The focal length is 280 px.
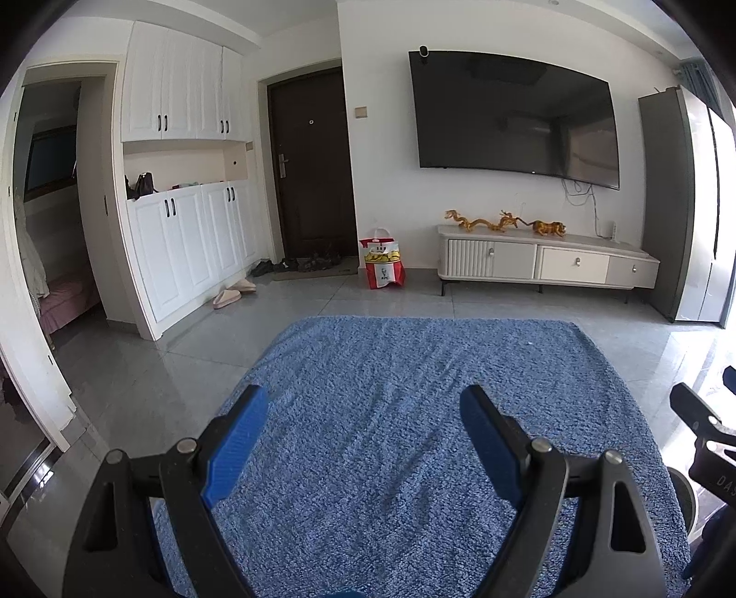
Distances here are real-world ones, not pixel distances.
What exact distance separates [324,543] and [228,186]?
2645 millimetres

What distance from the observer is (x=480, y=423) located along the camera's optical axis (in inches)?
3.58

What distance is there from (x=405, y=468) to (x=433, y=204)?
6.004 ft

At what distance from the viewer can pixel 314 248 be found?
282.6cm

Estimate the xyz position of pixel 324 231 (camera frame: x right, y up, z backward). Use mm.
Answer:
(-403, 787, -2747)

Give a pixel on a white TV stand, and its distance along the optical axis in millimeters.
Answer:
(548, 265), 1530 millimeters

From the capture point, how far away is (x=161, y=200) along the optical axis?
148.5cm

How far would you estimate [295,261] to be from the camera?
262.6 cm

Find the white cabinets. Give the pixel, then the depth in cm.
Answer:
(184, 249), 177.5 cm

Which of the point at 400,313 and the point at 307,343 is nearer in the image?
the point at 307,343

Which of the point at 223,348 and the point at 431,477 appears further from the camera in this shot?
the point at 223,348

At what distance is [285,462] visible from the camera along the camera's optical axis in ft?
0.898

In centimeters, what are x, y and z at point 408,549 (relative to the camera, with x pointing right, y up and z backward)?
(3.7, -20.7, -17.6)

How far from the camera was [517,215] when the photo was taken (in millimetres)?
1671

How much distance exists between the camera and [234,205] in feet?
7.493

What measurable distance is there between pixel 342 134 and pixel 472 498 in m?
2.781

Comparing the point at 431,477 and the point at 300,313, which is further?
the point at 300,313

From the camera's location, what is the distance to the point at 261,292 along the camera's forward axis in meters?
2.178

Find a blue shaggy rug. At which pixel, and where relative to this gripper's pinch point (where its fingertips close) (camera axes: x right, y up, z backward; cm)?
(414, 437), offset (5.7, -11.2, -16.7)

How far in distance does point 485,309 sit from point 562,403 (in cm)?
136.1
